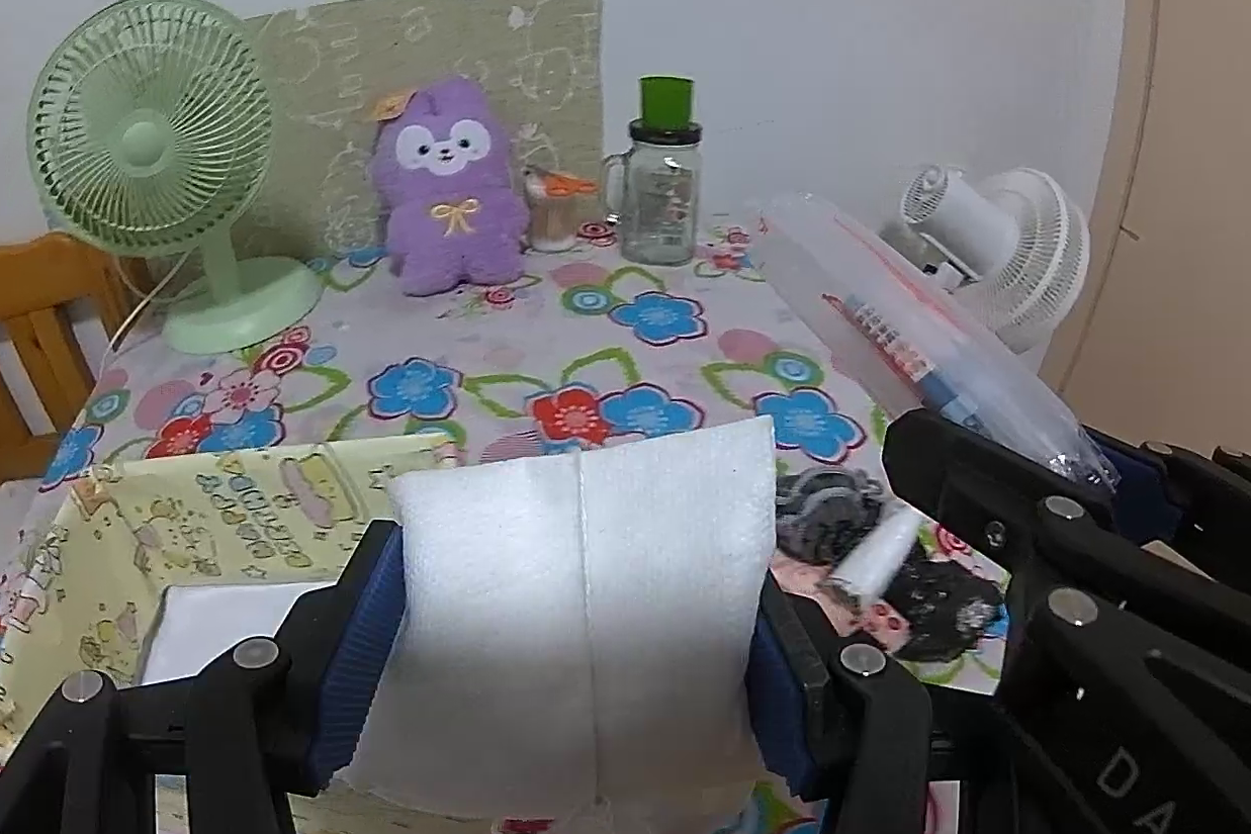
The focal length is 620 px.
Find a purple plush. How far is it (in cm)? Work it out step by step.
Position in the image: (443, 179)
Endpoints: (384, 199), (510, 173)
Size in the image = √((510 − 384)² + (199 − 173)²) = 129 px
Physical size ≈ 12.4 cm
Depth = focal length × physical size ÷ size in the image = 620 × 12.4 ÷ 129 = 59.6 cm
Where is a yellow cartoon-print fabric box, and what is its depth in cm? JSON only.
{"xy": [133, 531], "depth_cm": 26.3}
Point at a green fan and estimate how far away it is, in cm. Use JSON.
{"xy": [151, 106], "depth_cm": 35.2}
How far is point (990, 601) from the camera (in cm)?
23.6
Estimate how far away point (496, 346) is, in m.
0.51
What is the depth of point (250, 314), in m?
0.52
